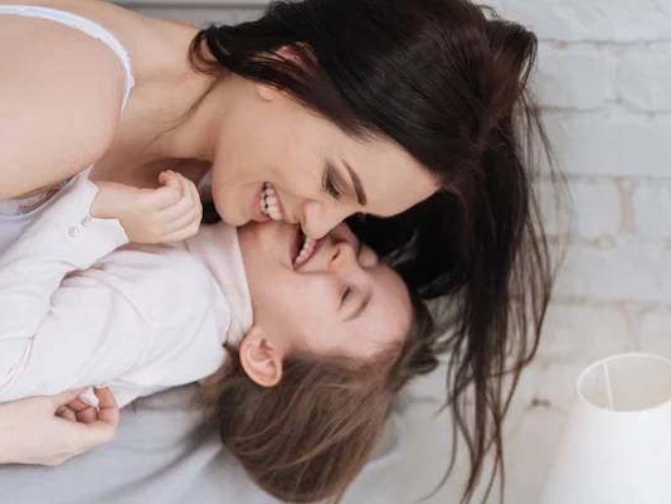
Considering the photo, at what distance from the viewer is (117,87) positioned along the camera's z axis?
1.17 metres

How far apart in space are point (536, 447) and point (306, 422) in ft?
1.64

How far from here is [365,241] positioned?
170 cm

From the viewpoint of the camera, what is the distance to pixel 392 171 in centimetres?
126

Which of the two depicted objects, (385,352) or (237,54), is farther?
(385,352)

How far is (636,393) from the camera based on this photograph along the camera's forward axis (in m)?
1.43

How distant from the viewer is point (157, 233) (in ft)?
4.20

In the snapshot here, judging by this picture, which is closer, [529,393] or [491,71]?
[491,71]

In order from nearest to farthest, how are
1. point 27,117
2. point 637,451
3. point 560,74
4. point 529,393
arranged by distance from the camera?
point 27,117 → point 637,451 → point 560,74 → point 529,393

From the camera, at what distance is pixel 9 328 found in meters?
1.18

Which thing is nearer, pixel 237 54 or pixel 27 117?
pixel 27 117

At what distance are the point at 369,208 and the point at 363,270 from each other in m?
0.24

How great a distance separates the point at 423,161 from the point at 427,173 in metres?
0.03

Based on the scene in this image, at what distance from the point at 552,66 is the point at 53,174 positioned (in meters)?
0.79

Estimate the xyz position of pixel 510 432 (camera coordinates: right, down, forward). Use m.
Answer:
(0.33, 0.34, 1.79)

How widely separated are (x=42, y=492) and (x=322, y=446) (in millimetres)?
436

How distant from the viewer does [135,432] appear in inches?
56.8

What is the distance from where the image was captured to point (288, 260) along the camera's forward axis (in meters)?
1.51

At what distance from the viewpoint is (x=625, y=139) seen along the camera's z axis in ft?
4.93

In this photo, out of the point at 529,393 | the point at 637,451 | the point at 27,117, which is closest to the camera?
the point at 27,117

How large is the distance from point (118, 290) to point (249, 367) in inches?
11.4

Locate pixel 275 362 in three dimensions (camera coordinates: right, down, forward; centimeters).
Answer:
(-10, 18, 152)

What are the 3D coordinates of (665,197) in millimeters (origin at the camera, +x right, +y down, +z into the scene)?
(531, -88, 1528)
